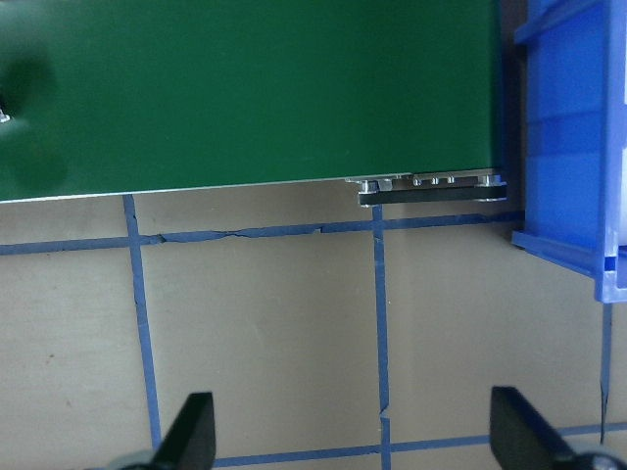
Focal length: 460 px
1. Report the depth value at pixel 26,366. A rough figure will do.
18in.
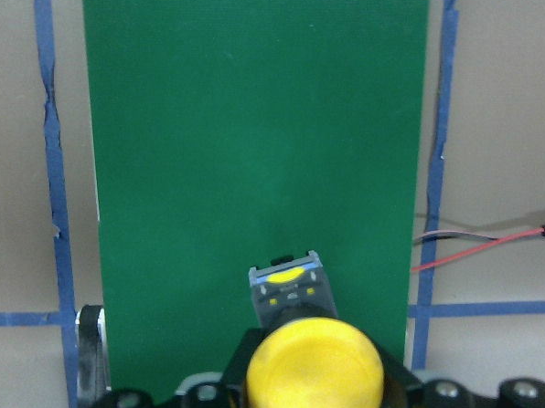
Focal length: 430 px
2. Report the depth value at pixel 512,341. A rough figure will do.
12in.
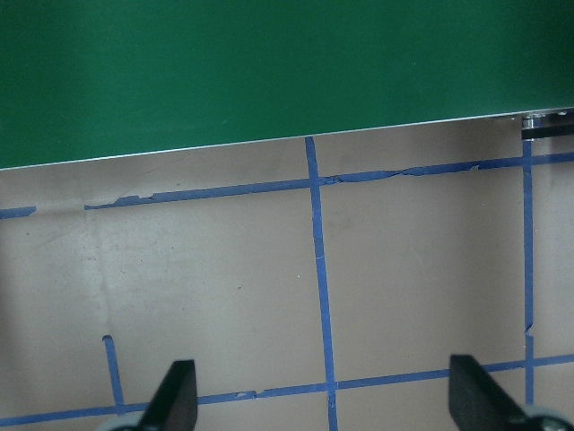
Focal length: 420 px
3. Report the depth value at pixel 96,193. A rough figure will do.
18in.
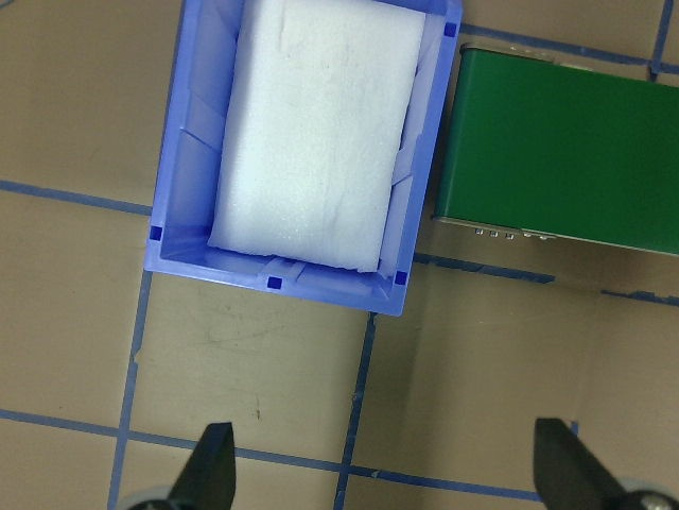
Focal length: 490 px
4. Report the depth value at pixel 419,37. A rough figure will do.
19in.
